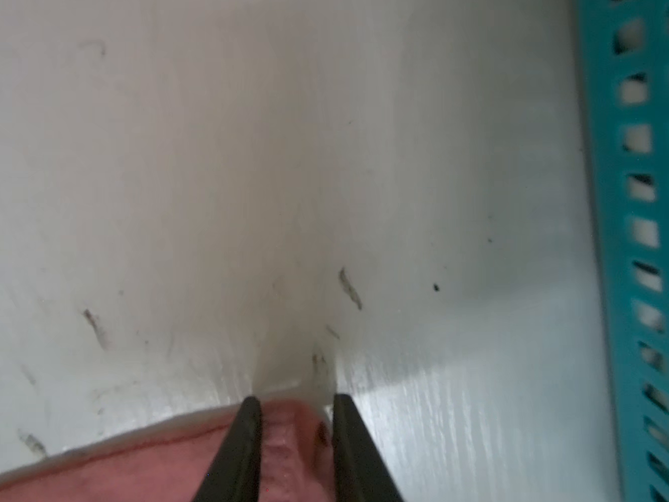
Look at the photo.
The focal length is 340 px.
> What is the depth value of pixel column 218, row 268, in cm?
It's about 9.2 cm away.
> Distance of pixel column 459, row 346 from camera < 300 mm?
yes
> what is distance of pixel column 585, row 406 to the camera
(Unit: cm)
The camera is 12.9 cm from pixel column 585, row 406.
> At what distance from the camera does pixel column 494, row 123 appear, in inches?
It's about 4.0 in away.
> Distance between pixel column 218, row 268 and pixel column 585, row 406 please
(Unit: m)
Approximately 0.129 m.
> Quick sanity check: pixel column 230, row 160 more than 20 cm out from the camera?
no
